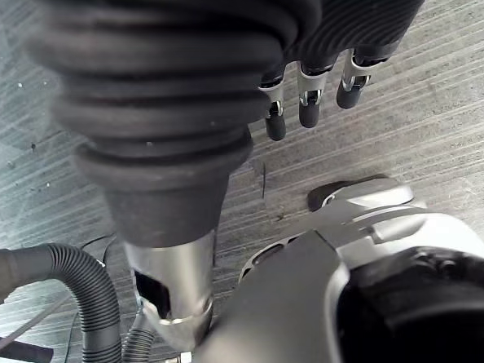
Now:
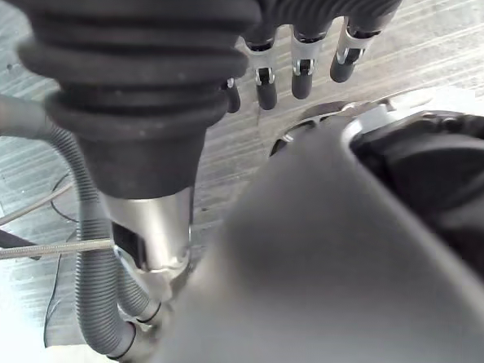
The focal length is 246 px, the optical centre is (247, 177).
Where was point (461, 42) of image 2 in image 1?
[461, 119]
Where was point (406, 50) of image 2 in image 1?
[405, 127]
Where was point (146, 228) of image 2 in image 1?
moved
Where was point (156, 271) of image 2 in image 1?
moved
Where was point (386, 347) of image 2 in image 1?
out of view
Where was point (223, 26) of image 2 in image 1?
on the gripper
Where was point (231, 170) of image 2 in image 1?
[241, 238]
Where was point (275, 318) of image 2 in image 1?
out of view
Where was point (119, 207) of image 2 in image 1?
on the gripper
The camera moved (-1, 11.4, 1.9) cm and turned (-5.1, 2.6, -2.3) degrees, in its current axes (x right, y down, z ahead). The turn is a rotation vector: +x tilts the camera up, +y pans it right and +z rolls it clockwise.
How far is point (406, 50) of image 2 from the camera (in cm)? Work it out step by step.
Same point in image 1: (405, 127)
Lens distortion: small
Corrected for the turn = (405, 127) rotated by (5.1, -2.6, 2.3) degrees = (395, 112)
Parallax in y = 112 - 50 = 62 px
Pixels from centre = 112 - 177 = -65 px
Depth = (focal length * move down - pixels from centre * move ahead) / parallax = (246 * 11.4 - (-65) * 1.9) / 62 = (2804.4 - (-123.5)) / 62 = 2927.9 / 62 = 47.2 cm
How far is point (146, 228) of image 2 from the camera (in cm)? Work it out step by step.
Same point in image 1: it moved, so can't triangulate
Depth by eye: about 6.6 cm
